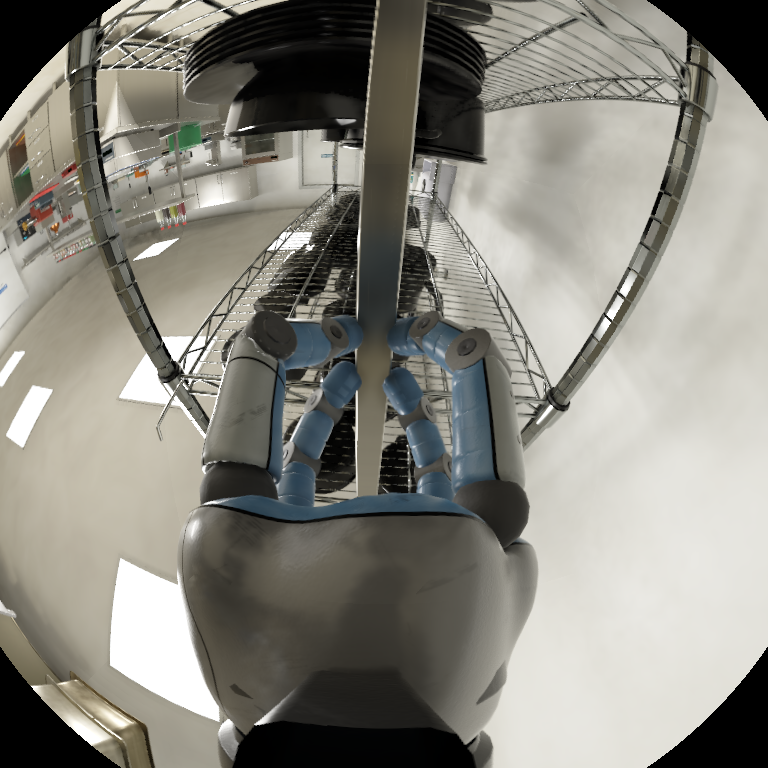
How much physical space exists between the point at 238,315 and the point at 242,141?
10.083 feet

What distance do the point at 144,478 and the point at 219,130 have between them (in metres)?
4.432

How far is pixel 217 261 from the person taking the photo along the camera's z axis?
2562 millimetres

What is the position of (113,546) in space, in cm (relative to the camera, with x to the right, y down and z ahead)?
(-132.3, 79.5, 73.8)

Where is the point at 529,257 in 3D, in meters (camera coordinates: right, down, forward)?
(0.336, -0.292, 0.542)

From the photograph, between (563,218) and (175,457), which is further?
(175,457)

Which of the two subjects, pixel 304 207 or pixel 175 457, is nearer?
pixel 175 457

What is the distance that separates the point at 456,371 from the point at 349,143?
53.1 cm

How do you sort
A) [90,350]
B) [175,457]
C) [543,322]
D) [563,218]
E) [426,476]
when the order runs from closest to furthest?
1. [426,476]
2. [563,218]
3. [543,322]
4. [175,457]
5. [90,350]

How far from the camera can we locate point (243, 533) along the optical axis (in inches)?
1.27

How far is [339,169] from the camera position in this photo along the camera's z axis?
141.39 inches

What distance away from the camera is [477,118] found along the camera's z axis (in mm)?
316

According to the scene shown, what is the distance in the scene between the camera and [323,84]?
115 mm

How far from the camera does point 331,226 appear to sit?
27.19 inches

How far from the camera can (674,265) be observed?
0.597 ft

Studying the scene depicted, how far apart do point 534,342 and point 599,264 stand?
23.9cm

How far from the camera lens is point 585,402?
373 mm

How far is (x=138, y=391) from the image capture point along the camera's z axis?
4.417 feet

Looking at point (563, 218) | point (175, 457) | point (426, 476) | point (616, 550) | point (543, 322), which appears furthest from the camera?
point (175, 457)

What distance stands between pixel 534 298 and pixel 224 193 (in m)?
5.076

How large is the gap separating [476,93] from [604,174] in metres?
0.283

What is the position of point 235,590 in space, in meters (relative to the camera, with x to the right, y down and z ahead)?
(-0.020, 0.028, 0.027)

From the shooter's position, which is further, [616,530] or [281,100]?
[616,530]
